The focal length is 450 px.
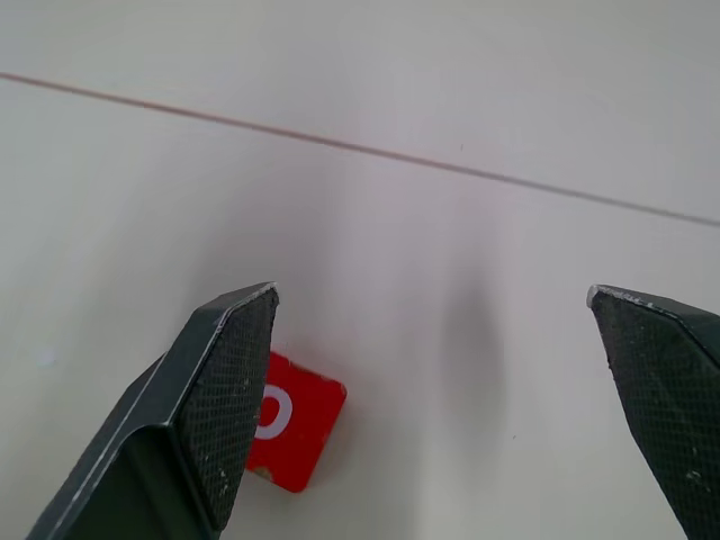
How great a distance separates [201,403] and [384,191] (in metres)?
0.118

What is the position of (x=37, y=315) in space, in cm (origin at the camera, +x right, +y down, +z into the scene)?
(-9.6, 1.4, 13.3)

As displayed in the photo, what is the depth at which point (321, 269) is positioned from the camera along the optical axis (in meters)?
0.152

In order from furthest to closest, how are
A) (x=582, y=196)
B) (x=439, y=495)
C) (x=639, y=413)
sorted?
1. (x=582, y=196)
2. (x=439, y=495)
3. (x=639, y=413)

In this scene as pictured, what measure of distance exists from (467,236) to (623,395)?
0.081 m

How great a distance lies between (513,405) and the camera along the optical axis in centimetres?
13.3

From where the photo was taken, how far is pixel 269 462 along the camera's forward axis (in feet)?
0.359

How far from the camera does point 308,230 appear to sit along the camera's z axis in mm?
159

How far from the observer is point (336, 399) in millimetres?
118

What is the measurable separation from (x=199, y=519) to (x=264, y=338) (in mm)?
37

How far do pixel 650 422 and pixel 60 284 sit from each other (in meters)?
0.158

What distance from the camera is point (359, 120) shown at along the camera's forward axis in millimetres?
175

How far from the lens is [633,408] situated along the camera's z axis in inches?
3.29

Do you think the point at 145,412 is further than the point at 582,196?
No

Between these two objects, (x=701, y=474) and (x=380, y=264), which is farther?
(x=380, y=264)

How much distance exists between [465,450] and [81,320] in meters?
0.121

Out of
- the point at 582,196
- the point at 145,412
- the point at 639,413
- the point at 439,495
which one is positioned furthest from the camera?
the point at 582,196

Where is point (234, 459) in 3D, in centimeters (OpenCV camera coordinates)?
(-2.0, 3.2, 7.4)

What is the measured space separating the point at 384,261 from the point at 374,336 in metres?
0.028

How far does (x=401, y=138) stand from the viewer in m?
0.173

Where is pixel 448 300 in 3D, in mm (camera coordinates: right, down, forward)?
(32, 11, 149)

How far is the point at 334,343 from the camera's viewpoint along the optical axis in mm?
140

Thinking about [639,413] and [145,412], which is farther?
[639,413]
